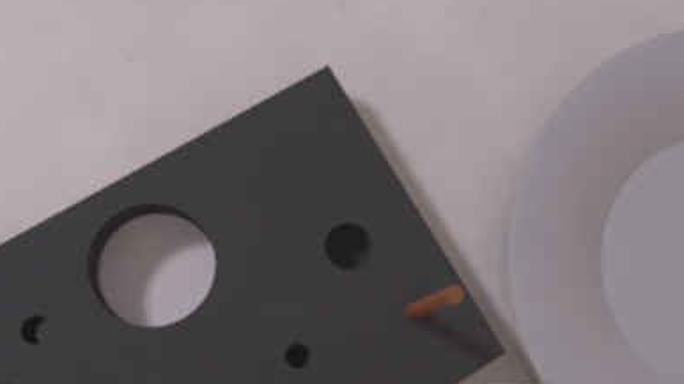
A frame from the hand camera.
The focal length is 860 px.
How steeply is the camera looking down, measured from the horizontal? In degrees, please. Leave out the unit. 77
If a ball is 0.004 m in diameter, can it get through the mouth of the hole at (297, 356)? yes
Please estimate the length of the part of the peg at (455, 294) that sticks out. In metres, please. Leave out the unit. 0.054
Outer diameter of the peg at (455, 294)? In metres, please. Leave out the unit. 0.004
